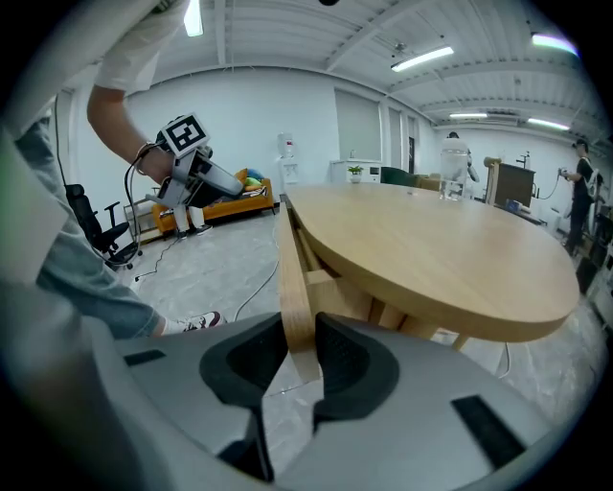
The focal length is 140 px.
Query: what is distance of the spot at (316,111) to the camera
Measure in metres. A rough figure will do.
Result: approximately 2.27 metres
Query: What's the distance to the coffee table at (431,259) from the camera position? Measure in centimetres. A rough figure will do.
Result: approximately 7 centimetres
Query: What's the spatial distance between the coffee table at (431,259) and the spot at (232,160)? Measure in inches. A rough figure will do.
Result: approximately 108 inches
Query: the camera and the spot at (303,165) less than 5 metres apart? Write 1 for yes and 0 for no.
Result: 1
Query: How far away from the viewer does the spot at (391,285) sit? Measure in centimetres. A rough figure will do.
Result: approximately 7 centimetres
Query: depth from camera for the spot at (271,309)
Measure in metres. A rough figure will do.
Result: approximately 0.59 metres
